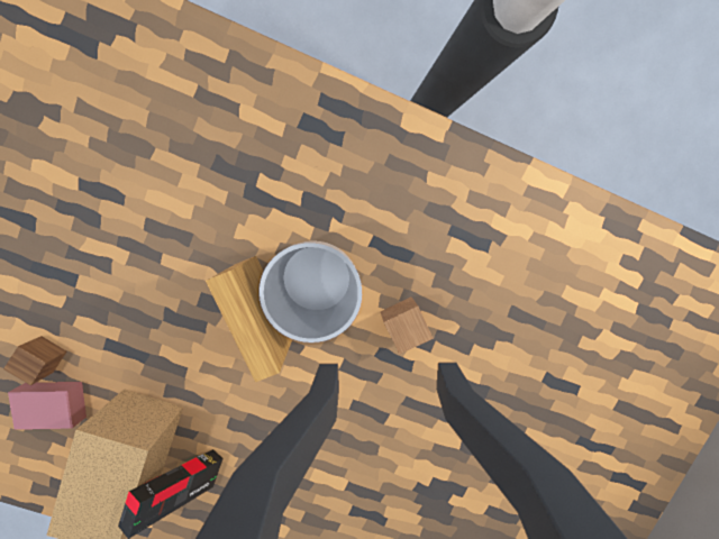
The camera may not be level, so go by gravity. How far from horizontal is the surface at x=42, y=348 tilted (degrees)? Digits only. 90
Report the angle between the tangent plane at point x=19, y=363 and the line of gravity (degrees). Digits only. 90
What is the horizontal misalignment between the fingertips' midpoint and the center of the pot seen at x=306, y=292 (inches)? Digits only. 2.2
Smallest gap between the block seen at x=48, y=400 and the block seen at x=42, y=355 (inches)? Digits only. 0.5
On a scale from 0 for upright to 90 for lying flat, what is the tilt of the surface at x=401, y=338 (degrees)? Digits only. 90
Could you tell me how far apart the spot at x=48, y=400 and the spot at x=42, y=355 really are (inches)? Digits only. 2.3
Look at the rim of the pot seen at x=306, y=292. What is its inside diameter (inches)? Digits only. 3.9
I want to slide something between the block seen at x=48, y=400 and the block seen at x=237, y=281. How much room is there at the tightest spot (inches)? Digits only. 9.8
